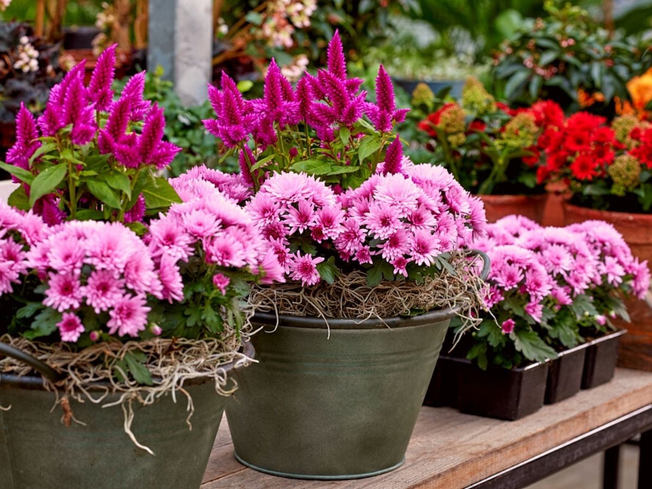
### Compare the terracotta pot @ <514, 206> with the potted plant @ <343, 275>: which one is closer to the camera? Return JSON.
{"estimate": "potted plant"}

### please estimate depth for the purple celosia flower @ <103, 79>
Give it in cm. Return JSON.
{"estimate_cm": 152.5}

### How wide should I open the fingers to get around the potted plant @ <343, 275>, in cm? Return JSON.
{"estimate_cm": 27.5}

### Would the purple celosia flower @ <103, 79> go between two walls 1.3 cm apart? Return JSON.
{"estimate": false}

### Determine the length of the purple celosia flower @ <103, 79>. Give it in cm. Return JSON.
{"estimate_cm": 6.9}

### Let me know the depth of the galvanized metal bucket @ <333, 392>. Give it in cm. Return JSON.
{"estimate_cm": 171.1}

